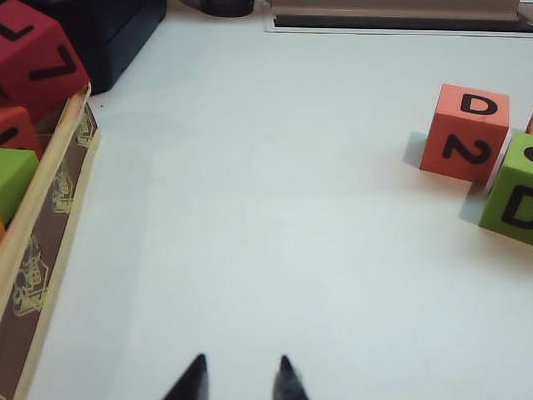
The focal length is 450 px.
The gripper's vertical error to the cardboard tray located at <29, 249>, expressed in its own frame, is 0.051 m down.
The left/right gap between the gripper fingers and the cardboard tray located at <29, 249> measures 0.115 m left.
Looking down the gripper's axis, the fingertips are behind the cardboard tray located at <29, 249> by 0.112 m.
